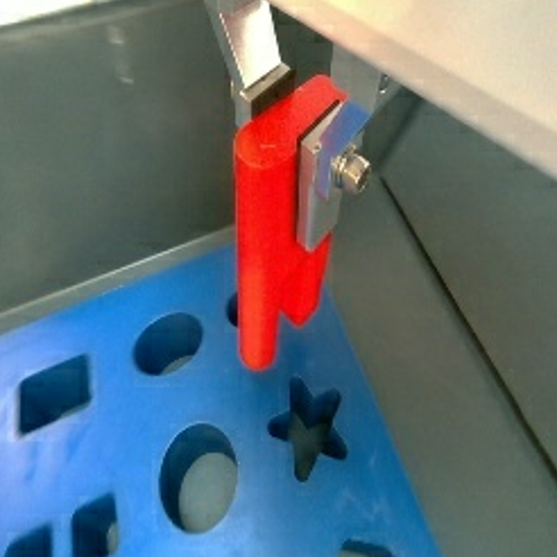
[request] The spot at [170, 191] further away than the peg? Return a boolean.
[reply] True
